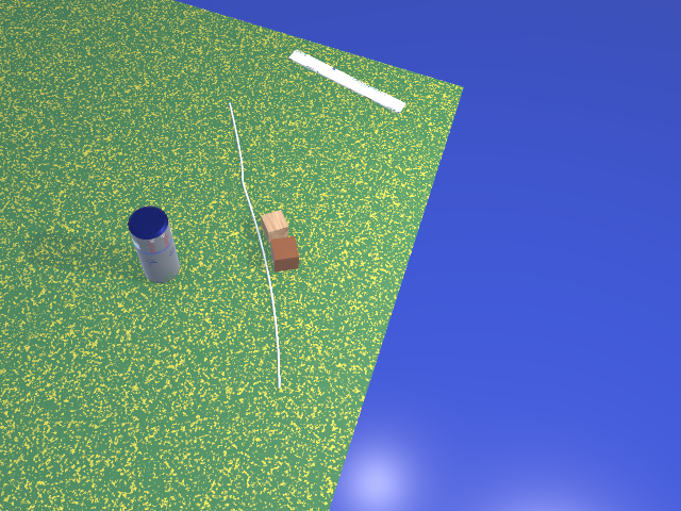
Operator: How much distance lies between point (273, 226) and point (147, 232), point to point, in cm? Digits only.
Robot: 20.9
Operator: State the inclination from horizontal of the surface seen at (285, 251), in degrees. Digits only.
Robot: 0
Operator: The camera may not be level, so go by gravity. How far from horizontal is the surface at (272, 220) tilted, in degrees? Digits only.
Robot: 0
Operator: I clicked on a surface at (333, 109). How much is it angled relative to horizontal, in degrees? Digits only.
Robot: 0
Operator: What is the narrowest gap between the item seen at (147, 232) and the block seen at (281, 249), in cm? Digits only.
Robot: 13.9
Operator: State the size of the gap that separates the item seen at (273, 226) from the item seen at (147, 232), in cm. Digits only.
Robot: 13.8
